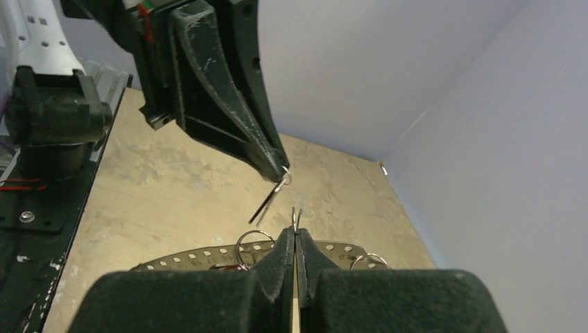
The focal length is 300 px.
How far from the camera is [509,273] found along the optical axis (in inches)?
23.89

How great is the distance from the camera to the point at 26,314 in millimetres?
294

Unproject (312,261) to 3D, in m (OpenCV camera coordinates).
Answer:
(0.004, 0.028, 0.093)

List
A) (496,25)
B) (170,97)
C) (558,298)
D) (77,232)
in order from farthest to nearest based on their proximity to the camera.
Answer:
(496,25) → (558,298) → (77,232) → (170,97)

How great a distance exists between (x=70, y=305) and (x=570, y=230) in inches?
30.41

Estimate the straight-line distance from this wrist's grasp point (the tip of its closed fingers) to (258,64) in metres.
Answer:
0.107

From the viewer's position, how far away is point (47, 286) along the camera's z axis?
12.48 inches

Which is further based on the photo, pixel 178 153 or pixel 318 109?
pixel 318 109

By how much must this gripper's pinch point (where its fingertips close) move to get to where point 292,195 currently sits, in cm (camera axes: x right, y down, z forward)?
(-1.4, 2.6, 47.9)

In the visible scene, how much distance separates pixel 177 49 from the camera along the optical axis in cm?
15.9

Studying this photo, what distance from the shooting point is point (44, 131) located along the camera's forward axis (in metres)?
0.311

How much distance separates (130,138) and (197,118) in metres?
0.387

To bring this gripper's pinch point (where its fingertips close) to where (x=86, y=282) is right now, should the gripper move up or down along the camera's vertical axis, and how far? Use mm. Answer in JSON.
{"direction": "down", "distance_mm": 101}

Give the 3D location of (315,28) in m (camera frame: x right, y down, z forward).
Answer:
(0.033, -0.304, 0.643)

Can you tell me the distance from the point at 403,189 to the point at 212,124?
2.547ft

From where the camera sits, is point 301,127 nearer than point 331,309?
No

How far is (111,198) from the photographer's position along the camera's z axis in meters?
0.425

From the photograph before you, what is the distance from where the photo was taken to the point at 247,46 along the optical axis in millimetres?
179

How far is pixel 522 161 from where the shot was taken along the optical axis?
63.3 cm

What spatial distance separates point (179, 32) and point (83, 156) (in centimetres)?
38.3

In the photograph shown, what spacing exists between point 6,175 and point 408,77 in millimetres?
806

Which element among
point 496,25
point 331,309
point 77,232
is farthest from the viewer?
point 496,25

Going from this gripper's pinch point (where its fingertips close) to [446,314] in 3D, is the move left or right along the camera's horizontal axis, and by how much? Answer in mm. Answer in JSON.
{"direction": "right", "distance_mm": 17}

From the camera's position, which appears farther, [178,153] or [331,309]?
[178,153]

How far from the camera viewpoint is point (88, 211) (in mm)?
395

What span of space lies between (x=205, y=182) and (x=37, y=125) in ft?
0.852

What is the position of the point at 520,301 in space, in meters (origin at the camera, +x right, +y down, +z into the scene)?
(0.431, 0.255, 0.581)
